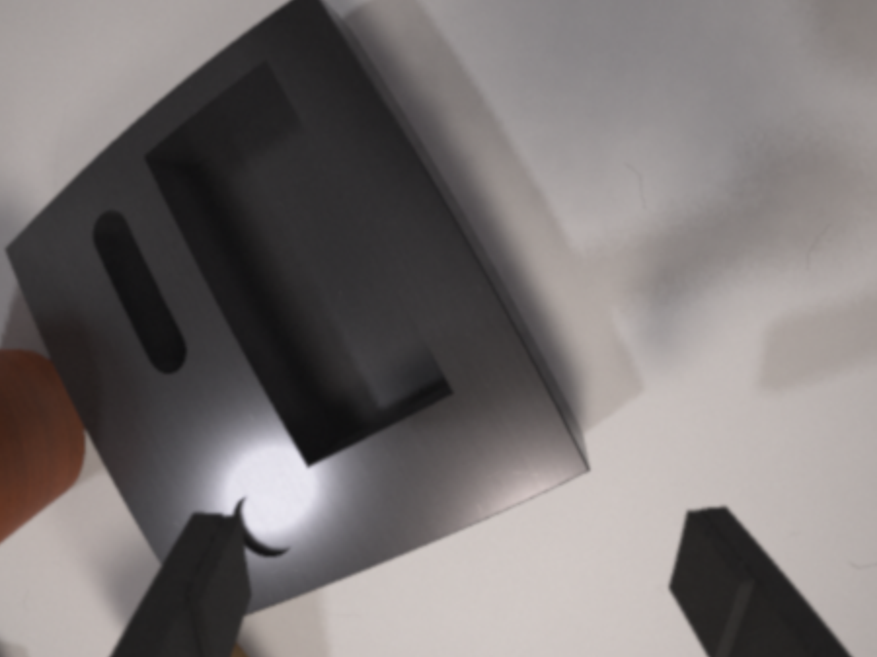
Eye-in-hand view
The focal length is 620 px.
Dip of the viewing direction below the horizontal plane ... 79 degrees
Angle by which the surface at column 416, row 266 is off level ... 0 degrees
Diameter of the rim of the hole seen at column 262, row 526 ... 1.7 cm
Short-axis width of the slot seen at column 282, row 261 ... 3.9 cm
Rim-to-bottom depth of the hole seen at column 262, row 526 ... 0.3 cm
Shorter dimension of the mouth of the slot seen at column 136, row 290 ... 1.2 cm
